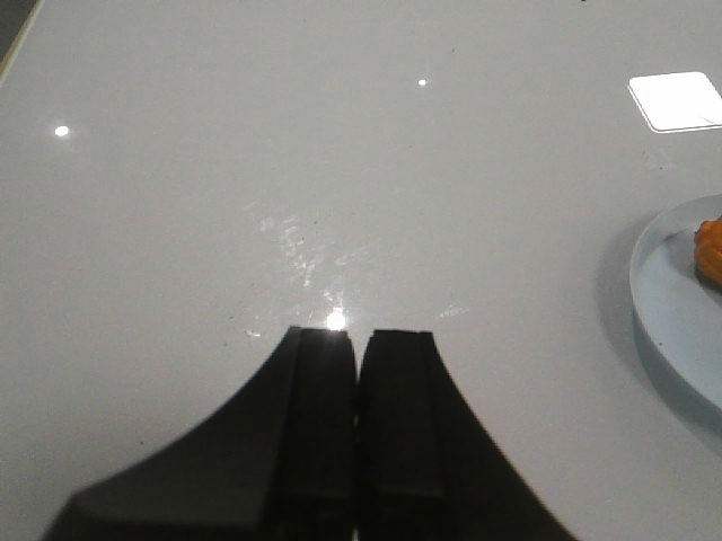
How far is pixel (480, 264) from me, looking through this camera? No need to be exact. ~40 centimeters
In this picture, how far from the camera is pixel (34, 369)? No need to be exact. ~37 centimeters
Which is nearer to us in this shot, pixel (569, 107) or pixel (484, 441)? pixel (484, 441)
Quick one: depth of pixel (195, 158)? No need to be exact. ~49 centimeters
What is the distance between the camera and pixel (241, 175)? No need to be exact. ~47 centimeters
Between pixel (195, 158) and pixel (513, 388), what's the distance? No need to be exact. ~33 centimeters
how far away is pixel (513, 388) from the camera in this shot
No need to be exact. ~34 centimeters
